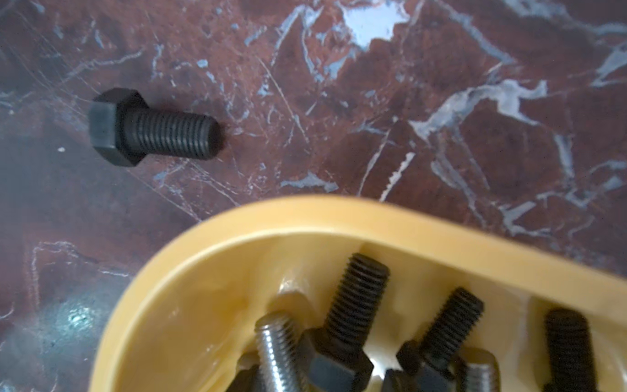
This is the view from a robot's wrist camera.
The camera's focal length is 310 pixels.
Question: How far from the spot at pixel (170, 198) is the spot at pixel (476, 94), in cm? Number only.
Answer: 12.2

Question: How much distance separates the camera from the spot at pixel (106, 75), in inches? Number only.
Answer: 5.2

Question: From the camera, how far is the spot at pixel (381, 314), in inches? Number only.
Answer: 4.5

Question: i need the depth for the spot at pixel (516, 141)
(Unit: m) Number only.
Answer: 0.102

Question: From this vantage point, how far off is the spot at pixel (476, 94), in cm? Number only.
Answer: 10.4

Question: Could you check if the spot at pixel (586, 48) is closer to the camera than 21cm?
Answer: yes

